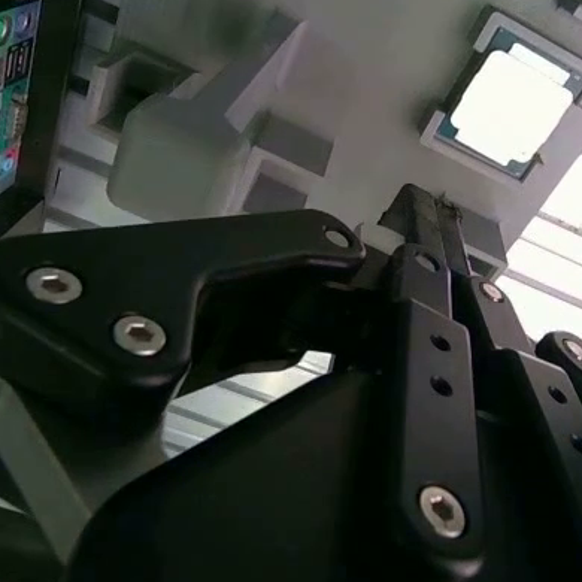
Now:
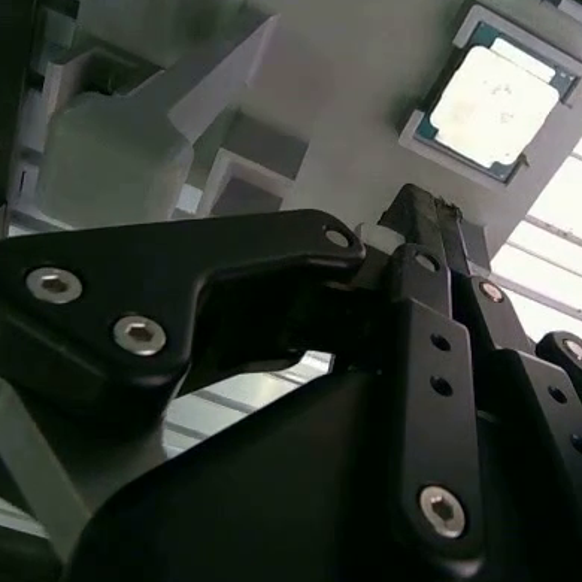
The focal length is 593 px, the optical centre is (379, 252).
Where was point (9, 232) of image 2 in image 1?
[43, 227]
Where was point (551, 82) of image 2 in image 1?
[565, 85]
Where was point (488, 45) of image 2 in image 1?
[507, 50]
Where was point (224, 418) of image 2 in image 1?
[245, 408]
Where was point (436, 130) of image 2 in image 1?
[456, 130]
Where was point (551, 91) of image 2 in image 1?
[565, 93]
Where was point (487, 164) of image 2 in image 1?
[504, 162]
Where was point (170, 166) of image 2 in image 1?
[230, 162]
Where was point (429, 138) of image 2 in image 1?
[449, 137]
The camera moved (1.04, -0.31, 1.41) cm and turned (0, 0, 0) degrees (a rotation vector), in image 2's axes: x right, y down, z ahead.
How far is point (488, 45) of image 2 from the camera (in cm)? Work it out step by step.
In image 1: (507, 50)
Lens distortion: small
Without the rotation = (507, 50) rotated by (0, 0, 0) degrees = (507, 50)
Parallax in x = 507 - 488 = 19 px
Pixels from centre = 507 - 379 = 128 px
Depth = (focal length * move right - pixels from centre * move ahead) / parallax = (593 * 1.04 - 128 * 1.41) / 19 = (616.72 - 180.48) / 19 = 436.24 / 19 = 23.0 cm
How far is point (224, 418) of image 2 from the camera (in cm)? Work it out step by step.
In image 1: (245, 408)
Lens distortion: small
Without the rotation = (245, 408) rotated by (0, 0, 0) degrees = (245, 408)
Parallax in x = 245 - 224 = 21 px
Pixels from centre = 245 - 379 = -134 px
Depth = (focal length * move right - pixels from centre * move ahead) / parallax = (593 * 1.04 - (-134) * 1.41) / 21 = (616.72 - (-188.94)) / 21 = 805.66 / 21 = 38.4 cm
